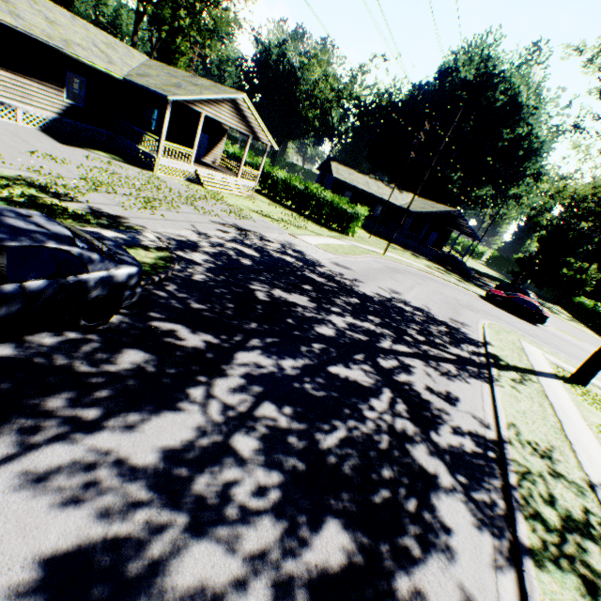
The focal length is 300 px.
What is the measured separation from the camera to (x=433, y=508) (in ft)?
16.2

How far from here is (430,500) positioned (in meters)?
5.05

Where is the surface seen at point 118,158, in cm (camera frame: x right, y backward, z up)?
(-1165, -1927, 912)

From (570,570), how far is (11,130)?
25180 mm

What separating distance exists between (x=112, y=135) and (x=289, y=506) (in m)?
25.3

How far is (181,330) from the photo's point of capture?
21.2 ft

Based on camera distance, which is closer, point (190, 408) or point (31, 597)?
point (31, 597)

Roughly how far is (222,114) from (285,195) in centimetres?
1067

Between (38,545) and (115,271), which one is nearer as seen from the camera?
(38,545)

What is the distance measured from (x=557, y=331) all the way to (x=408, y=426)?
29.2 m

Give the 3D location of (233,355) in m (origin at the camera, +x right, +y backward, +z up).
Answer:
(-1.42, -6.36, -1.16)

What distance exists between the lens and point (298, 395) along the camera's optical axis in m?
6.04

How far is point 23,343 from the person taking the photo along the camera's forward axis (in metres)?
4.67

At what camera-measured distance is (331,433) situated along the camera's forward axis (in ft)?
18.0

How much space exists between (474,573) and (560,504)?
132 inches

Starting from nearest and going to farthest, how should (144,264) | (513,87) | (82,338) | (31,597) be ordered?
(31,597), (82,338), (144,264), (513,87)

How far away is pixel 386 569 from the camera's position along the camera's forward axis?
3830 mm

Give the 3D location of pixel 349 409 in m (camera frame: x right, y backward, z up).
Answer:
(1.03, -6.29, -2.29)

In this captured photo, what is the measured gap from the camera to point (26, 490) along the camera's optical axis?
3131 millimetres

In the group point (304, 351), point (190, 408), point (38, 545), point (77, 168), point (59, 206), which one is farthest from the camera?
point (77, 168)

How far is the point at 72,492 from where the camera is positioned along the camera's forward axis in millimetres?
3268

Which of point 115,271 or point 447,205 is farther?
point 447,205

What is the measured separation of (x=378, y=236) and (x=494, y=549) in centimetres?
3796
